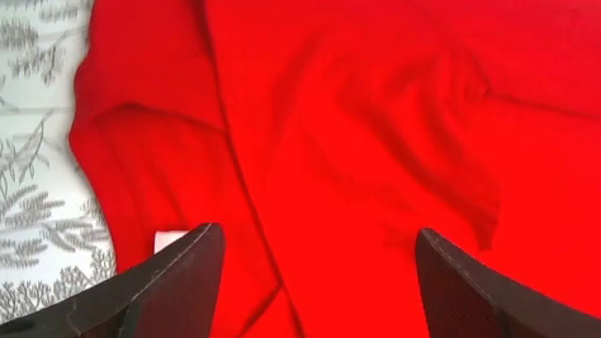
### How far should you strafe to line up with the red cloth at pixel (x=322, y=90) in cm? Leave out the unit. Count right as positive.
0.2

### What's the remaining forward stroke to the red cloth in cm? Leave out the unit.
13.2

